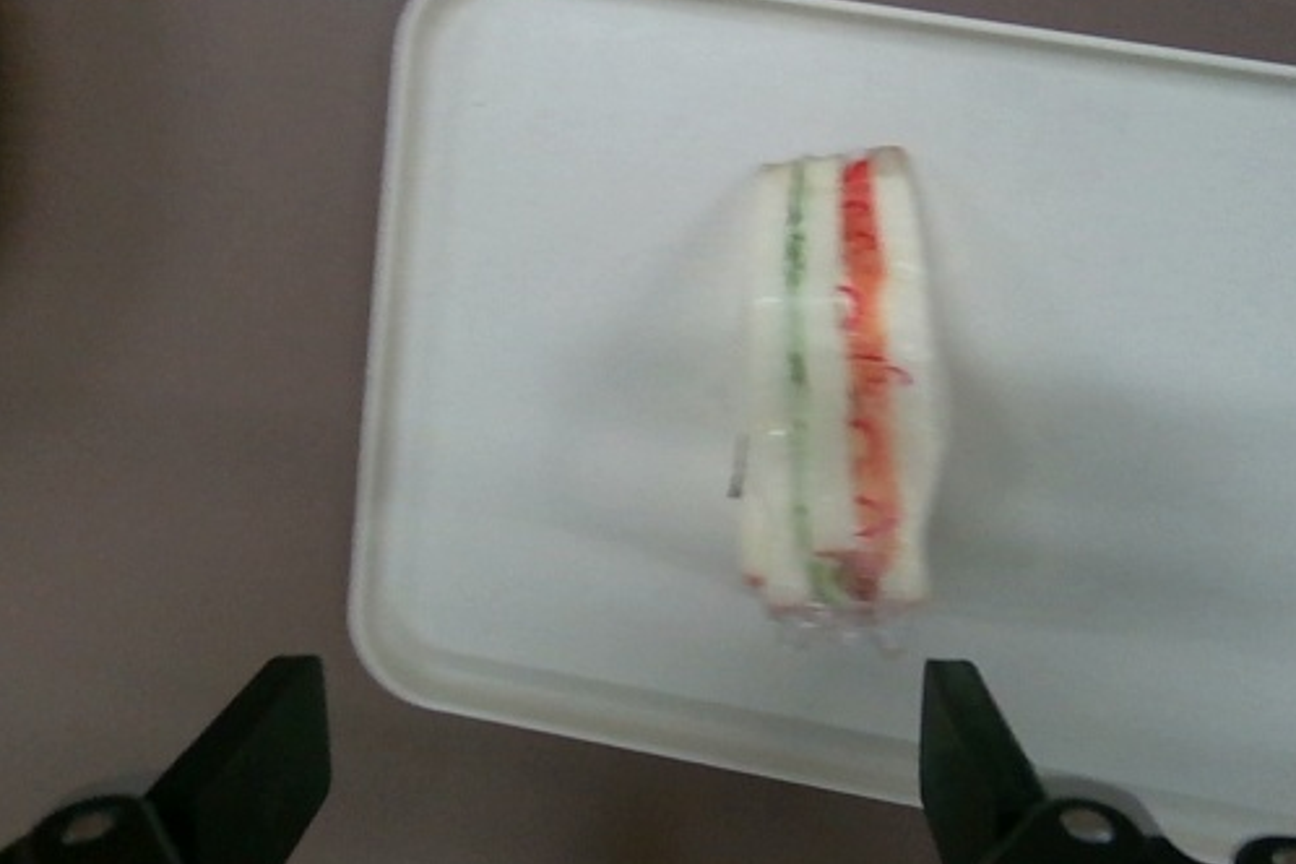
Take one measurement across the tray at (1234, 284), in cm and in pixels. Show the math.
Physical span ≈ 27.0 cm
Edges: (886, 797), (998, 27)
Span in the image = sqrt((998 - 886)^2 + (797 - 27)^2) = 778 px
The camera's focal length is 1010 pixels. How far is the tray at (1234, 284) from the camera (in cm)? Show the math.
Distance from the camera = focal length * physical span / span in the image = 1010 * 27.0 / 778 = 35.1 cm
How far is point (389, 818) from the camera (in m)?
0.395
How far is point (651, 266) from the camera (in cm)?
34.1
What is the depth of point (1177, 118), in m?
0.315
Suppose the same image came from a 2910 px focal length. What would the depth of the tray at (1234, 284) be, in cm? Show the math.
Distance from the camera = focal length * physical span / span in the image = 2910 * 27.0 / 778 = 101.0 cm
